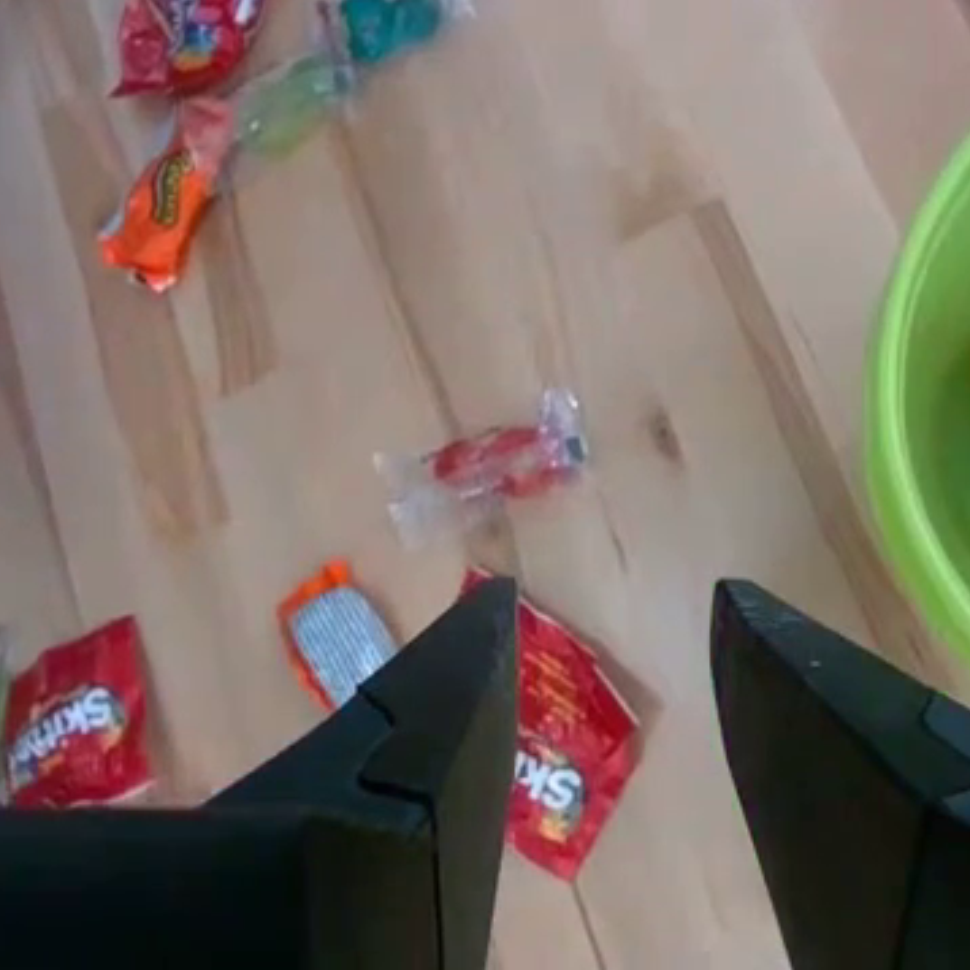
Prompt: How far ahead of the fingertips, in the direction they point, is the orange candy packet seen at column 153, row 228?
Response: Moving straight along its axis, the tool tip reaches the level of the orange candy packet seen at column 153, row 228 after 27.4 cm.

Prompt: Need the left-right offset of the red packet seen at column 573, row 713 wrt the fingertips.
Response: The lateral move that lines the hand up with the red packet seen at column 573, row 713 is 0.5 cm left.

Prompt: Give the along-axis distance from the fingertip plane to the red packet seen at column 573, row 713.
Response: For the fingertips to be even with the red packet seen at column 573, row 713, the arm must advance 14.8 cm.

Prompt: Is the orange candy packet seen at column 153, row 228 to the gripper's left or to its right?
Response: Aligning the TCP with the orange candy packet seen at column 153, row 228 requires a shift to the left.

